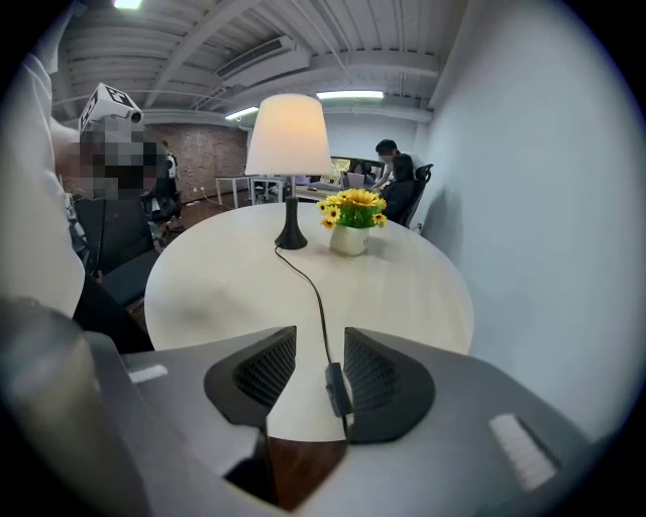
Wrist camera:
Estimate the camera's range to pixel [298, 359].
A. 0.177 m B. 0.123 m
A
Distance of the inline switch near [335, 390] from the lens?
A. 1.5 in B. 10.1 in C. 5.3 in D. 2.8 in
C
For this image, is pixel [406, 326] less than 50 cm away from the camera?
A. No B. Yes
B
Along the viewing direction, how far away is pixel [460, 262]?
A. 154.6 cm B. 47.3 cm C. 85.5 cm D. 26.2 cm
C
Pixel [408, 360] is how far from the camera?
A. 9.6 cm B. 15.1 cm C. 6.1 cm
C
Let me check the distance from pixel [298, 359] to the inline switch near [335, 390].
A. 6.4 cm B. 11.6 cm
A
